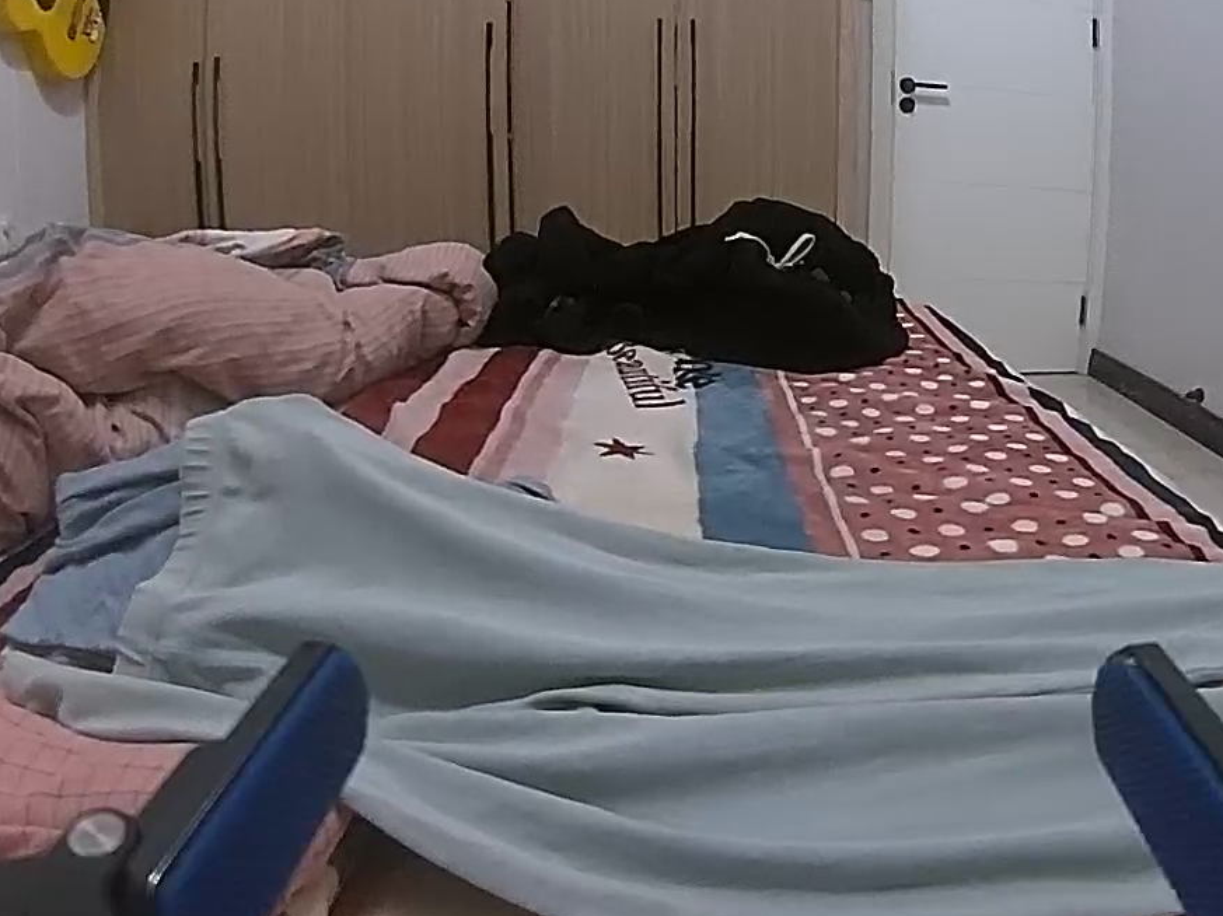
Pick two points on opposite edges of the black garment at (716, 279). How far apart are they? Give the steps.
True size ≈ 61.1 cm
Endpoints: (488, 261), (894, 294)
Size in the image = √((894 - 488)² + (294 - 261)²) = 407 px
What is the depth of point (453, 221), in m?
2.09
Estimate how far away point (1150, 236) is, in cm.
256.6
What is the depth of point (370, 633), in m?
0.41
